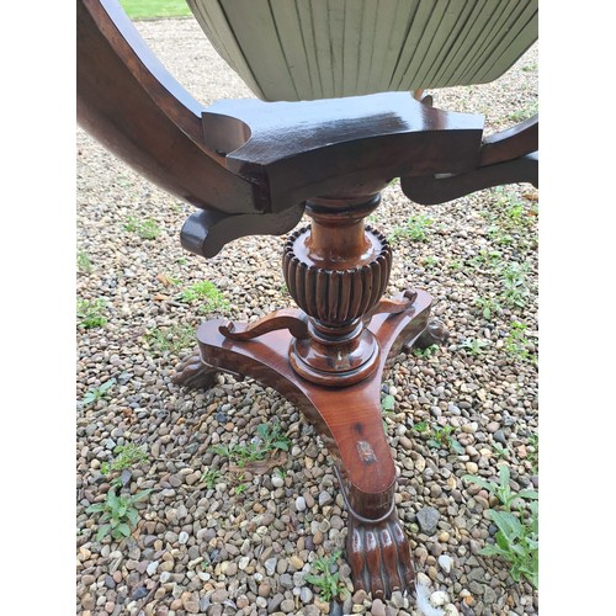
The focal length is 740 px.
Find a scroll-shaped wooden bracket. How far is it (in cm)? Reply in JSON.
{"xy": [489, 169], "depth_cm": 66.5}
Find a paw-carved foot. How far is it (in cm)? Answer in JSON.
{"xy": [380, 556], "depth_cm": 73.1}
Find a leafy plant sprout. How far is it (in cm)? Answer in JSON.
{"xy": [513, 526], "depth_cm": 76.4}
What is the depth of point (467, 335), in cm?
104.4
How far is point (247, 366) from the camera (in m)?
0.878
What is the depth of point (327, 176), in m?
0.604
